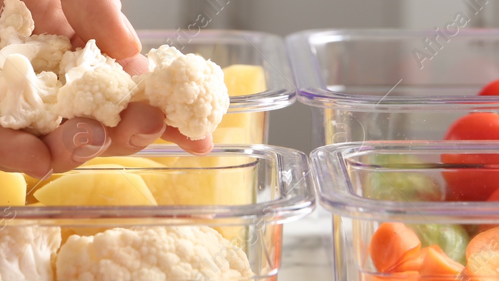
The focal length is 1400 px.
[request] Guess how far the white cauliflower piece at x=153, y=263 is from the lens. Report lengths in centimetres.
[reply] 50.5
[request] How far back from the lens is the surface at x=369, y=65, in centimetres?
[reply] 79.7
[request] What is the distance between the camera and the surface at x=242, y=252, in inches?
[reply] 20.2
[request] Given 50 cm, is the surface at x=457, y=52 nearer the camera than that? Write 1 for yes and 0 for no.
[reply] 0
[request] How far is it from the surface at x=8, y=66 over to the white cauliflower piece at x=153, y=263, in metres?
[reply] 0.113
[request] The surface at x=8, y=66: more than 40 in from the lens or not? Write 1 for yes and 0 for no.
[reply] 0
